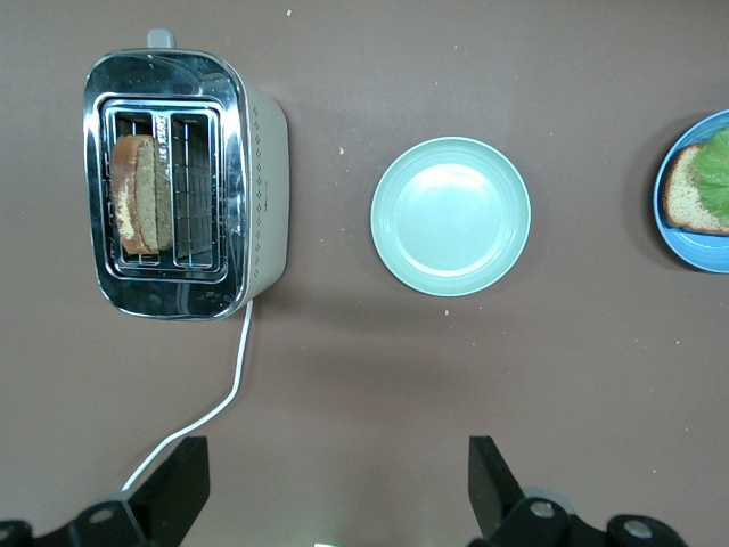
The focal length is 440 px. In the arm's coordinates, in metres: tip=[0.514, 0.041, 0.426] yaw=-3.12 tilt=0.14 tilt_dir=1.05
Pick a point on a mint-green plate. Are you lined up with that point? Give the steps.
Mint-green plate: at (451, 211)
Spot straight below the gripper: (382, 261)
Gap right in the picture ≈ 0.088 m
Gap up in the picture ≈ 0.062 m
Picture right, in the arm's axes = (cos(yaw), sin(yaw)) = (cos(-3.12), sin(-3.12)) = (-1.000, -0.022)
Picture up, in the arm's axes = (-sin(yaw), cos(yaw)) = (0.022, -1.000)
Move = gap right × picture right + gap up × picture up = 0.088 × (-1.000, -0.022) + 0.062 × (0.022, -1.000) = (-0.087, -0.064) m
Goal = tip + move = (0.514, 0.041) + (-0.087, -0.064) = (0.427, -0.023) m
Distance to move = √((-0.087)² + (-0.064)²) = 0.108 m
Lined up (within 0.02 m)? 0.108 ≥ 0.02, so no
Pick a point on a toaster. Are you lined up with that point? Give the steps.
Toaster: at (219, 131)
Spot straight below the gripper: (382, 261)
Gap right in the picture ≈ -0.139 m
Gap up in the picture ≈ 0.146 m
Picture right, in the arm's axes = (cos(yaw), sin(yaw)) = (cos(-3.12), sin(-3.12)) = (-1.000, -0.022)
Picture up, in the arm's axes = (-sin(yaw), cos(yaw)) = (0.022, -1.000)
Move = gap right × picture right + gap up × picture up = -0.139 × (-1.000, -0.022) + 0.146 × (0.022, -1.000) = (0.142, -0.143) m
Goal = tip + move = (0.514, 0.041) + (0.142, -0.143) = (0.656, -0.102) m
Distance to move = √(0.142² + (-0.143)²) = 0.202 m
Lined up (within 0.02 m)? 0.202 ≥ 0.02, so no
